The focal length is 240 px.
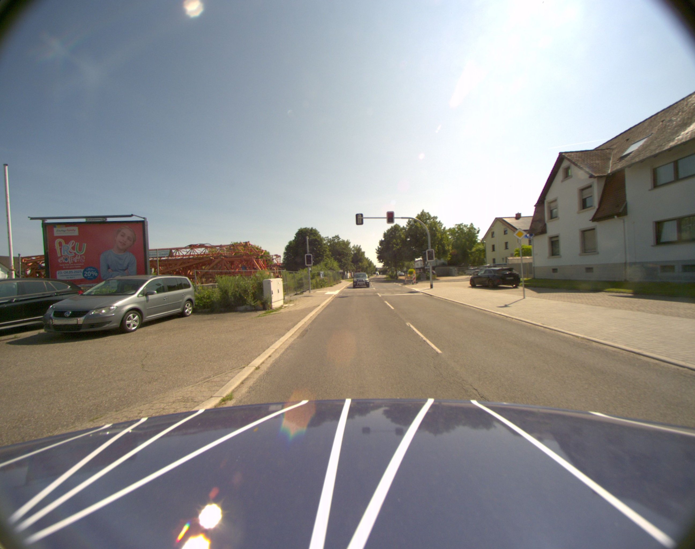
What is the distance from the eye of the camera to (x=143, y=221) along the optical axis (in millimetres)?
10411

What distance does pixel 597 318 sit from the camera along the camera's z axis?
24.9 ft

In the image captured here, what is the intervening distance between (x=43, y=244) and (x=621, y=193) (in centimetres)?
2997

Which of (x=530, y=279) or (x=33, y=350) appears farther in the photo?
(x=530, y=279)

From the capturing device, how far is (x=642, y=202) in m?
13.6

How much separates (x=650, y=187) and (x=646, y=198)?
1.88 ft

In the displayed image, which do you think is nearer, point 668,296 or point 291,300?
point 668,296

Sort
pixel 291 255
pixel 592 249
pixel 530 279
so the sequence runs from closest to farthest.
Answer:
pixel 592 249 → pixel 530 279 → pixel 291 255

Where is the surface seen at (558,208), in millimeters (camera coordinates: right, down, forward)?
(17036, -5601, 19877)

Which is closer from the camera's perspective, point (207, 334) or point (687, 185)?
point (207, 334)

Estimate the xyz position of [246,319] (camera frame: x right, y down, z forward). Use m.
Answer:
(-3.94, 1.65, 9.42)

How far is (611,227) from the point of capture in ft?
50.7

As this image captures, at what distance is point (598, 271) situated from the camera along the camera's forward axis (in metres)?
16.5

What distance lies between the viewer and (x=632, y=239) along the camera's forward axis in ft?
46.8

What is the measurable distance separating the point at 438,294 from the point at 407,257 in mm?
25840

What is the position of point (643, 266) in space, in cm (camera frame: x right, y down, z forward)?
(1652, -58, 1370)

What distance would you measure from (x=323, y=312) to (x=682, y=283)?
1761 centimetres

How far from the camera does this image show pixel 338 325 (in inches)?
317

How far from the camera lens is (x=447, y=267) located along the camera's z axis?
6267 cm

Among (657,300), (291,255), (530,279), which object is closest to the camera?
(657,300)

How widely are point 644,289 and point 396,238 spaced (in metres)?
41.7

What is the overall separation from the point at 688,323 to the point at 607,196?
45.9ft

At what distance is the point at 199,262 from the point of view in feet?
49.7
